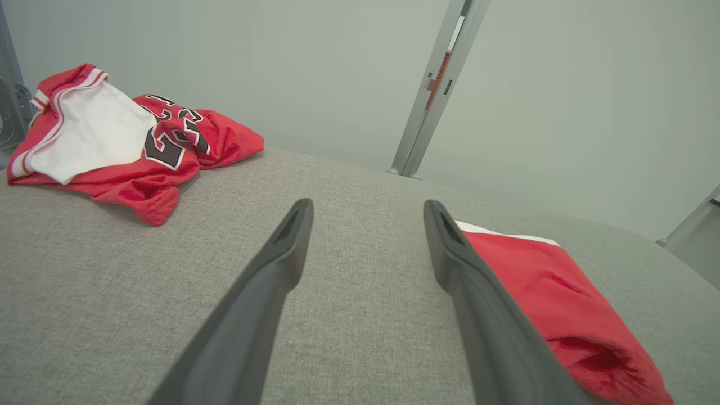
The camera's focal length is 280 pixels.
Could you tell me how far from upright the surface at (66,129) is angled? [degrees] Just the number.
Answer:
68
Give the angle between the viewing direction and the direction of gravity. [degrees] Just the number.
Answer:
55
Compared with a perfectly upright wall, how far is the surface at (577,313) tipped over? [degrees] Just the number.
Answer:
78
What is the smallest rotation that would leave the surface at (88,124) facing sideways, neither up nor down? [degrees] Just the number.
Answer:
70
